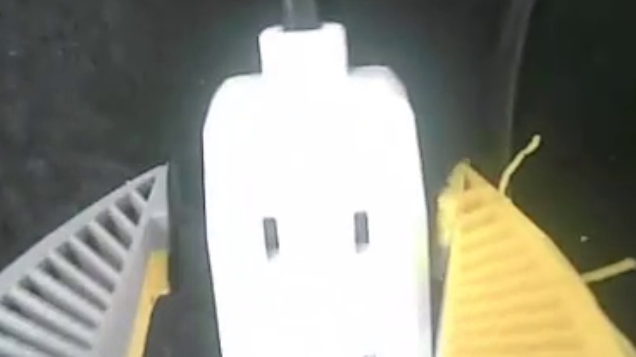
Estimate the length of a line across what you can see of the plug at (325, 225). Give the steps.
Real size ≈ 2.9 cm
Endpoints: (208, 231), (426, 220)
Size in the image = √((426 − 208)² + (231 − 220)²) = 218 px
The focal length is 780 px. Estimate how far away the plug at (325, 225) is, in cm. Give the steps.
Depth = focal length × real size ÷ size in the image = 780 × 2.9 ÷ 218 = 10.4 cm
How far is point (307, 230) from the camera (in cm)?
10.2
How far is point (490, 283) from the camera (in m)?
0.097
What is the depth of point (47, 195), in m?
0.129
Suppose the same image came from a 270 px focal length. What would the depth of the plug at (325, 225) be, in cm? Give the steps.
Depth = focal length × real size ÷ size in the image = 270 × 2.9 ÷ 218 = 3.6 cm
